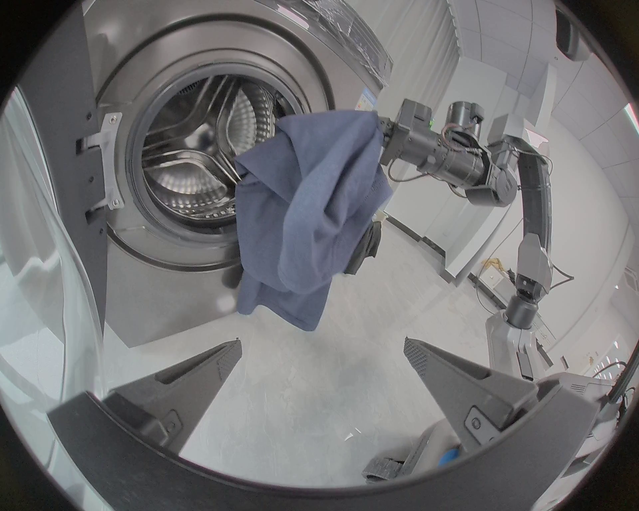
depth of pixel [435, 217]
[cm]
The camera is 209.3 cm from pixel [435, 217].
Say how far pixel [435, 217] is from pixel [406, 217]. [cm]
Close to 41.6 cm.
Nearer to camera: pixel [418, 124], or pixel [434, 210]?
Pixel [418, 124] is closer to the camera.
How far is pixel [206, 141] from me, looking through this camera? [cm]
Looks like 38.6 cm.
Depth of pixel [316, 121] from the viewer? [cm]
It's 17.5 cm away.
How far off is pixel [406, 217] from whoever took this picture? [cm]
Pixel [406, 217] sits about 229.6 cm away.
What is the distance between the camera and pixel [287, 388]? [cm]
Roughly 41.1 cm.
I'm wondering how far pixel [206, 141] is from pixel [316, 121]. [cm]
Roughly 41.8 cm.
